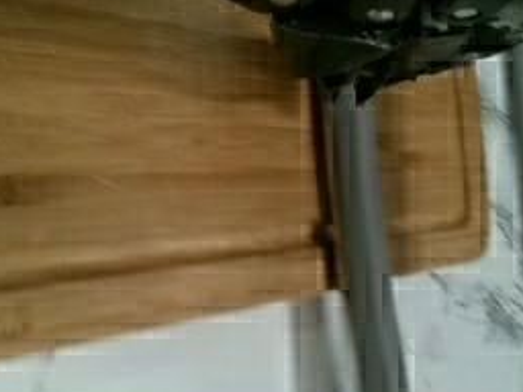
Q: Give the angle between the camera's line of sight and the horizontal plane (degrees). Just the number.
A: 47
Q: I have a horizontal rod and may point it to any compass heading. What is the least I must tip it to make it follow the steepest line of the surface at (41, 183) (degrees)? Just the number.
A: 1
